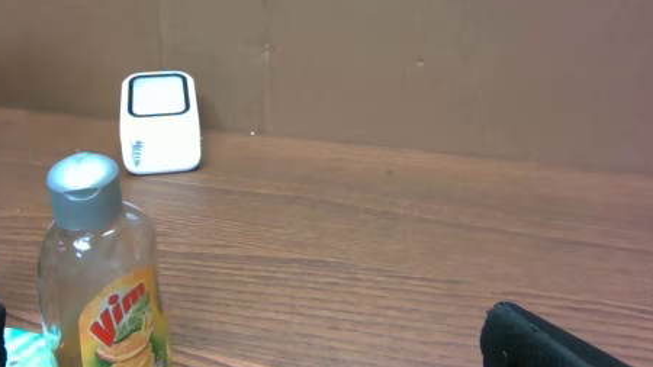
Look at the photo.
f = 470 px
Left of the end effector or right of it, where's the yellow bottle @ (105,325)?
Left
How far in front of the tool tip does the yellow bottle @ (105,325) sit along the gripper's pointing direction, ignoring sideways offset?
Approximately 0.100 meters
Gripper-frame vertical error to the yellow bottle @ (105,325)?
Down by 0.100 meters
